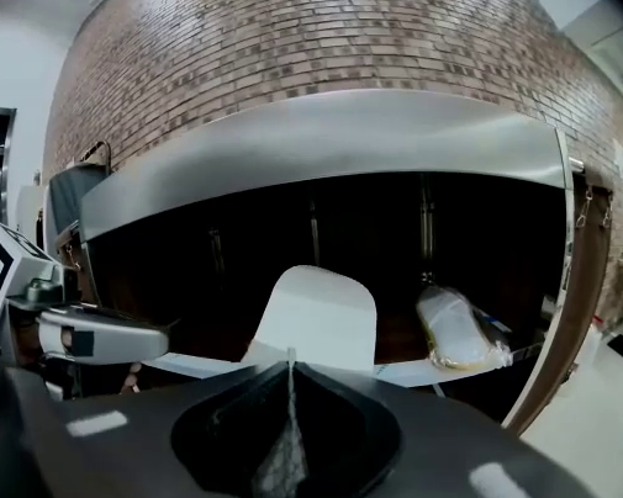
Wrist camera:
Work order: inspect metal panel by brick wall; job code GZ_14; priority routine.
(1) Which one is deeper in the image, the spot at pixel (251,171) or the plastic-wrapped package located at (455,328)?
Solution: the plastic-wrapped package located at (455,328)
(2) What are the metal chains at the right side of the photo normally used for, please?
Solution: Hanging or securing things
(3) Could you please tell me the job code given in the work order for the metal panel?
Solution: GZ_14
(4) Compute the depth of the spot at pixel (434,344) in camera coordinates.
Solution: roughly 22.1 centimeters
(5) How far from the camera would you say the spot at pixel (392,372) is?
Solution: roughly 20.1 centimeters
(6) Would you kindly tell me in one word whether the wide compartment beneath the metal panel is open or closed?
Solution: Open
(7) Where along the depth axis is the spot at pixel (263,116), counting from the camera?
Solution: roughly 15.0 centimeters
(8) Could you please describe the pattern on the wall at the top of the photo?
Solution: It has rows of brownish bricks separated by lighter mortar lines.
